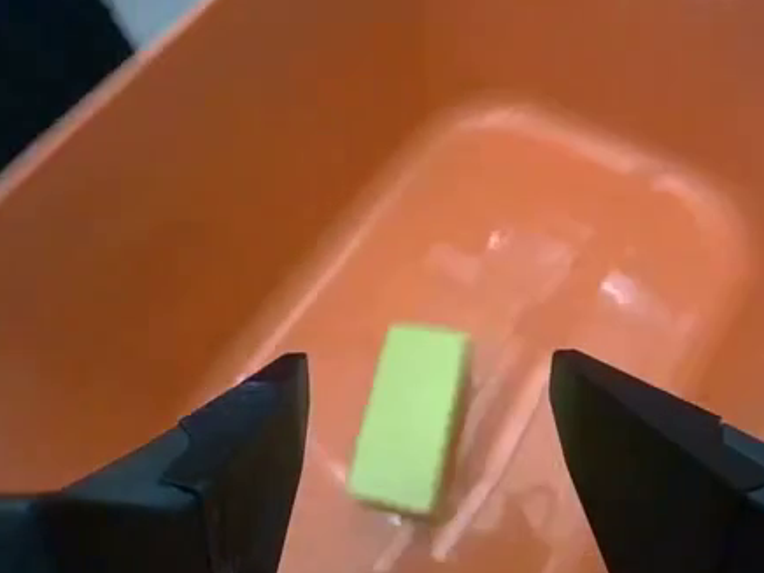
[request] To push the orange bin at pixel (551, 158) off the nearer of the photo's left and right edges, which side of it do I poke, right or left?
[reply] left
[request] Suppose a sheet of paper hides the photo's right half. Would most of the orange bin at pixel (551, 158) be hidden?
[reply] yes
